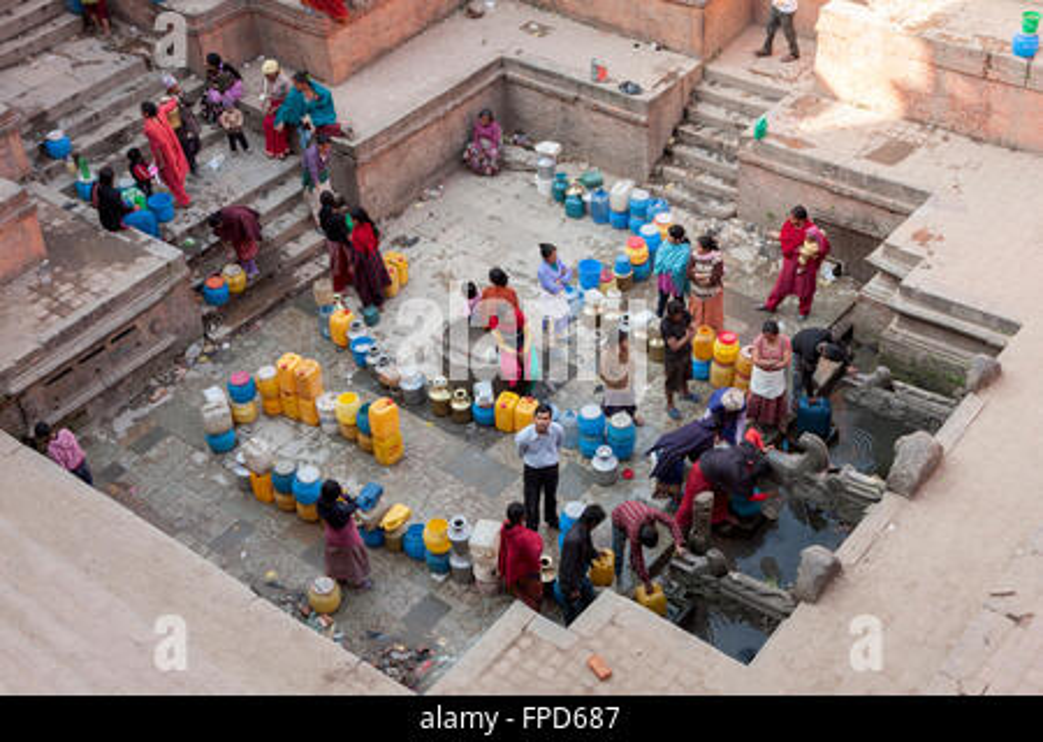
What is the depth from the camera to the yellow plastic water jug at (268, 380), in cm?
1298.0
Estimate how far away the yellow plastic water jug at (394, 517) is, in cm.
1165.6
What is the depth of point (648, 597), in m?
10.69
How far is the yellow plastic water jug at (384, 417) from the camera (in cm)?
1232.0
